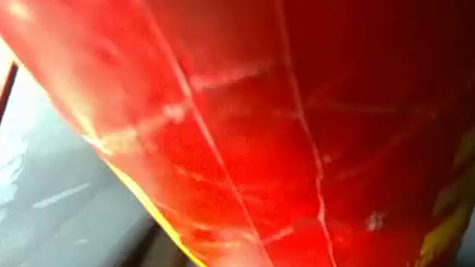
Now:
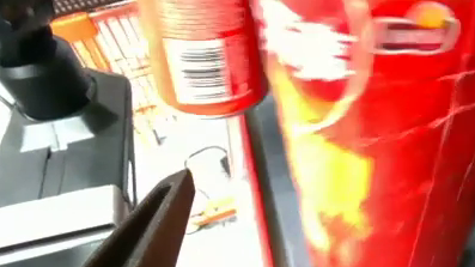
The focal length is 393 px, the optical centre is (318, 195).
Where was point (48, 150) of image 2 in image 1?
out of view
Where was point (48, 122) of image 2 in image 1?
out of view
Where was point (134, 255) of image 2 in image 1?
on the gripper
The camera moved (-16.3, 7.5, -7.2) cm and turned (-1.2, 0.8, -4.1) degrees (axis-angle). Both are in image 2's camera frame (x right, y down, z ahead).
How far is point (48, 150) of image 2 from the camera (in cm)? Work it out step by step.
In image 1: out of view, so can't triangulate
Depth by eye ≈ 43.2 cm
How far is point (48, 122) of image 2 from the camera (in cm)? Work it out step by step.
In image 1: out of view, so can't triangulate
Depth by eye ≈ 44.7 cm
